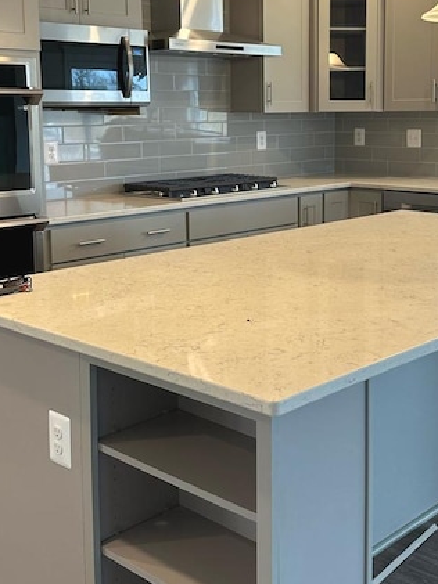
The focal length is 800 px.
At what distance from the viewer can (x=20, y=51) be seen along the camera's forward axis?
11.0ft

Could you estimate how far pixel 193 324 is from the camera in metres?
1.73

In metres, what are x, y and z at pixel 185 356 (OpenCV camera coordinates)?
(-0.06, 0.12, 1.50)

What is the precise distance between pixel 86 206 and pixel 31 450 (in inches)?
81.7

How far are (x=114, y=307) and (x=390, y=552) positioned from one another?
3.94 feet

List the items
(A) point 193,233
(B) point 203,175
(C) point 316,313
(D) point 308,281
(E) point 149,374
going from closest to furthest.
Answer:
(E) point 149,374 < (C) point 316,313 < (D) point 308,281 < (A) point 193,233 < (B) point 203,175

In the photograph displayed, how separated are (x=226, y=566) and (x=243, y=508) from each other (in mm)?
328

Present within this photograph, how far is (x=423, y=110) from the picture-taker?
4.77 m

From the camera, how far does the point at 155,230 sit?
3.85m

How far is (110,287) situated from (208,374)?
0.78 m

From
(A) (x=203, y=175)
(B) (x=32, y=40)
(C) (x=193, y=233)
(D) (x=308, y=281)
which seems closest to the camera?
(D) (x=308, y=281)

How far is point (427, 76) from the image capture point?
186 inches

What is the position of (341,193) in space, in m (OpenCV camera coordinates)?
(0.76, -0.61, 4.90)

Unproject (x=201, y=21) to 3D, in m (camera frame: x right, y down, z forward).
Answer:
(-0.10, -1.46, 4.22)

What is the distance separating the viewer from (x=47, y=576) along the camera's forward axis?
6.51 feet

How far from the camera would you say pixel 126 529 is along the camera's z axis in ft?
6.21

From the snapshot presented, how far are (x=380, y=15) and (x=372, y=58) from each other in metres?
0.27

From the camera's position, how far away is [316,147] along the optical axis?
18.3ft

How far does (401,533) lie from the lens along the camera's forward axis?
2.48 m

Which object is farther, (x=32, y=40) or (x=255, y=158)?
(x=255, y=158)

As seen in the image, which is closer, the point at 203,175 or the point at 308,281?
the point at 308,281

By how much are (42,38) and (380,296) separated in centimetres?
225
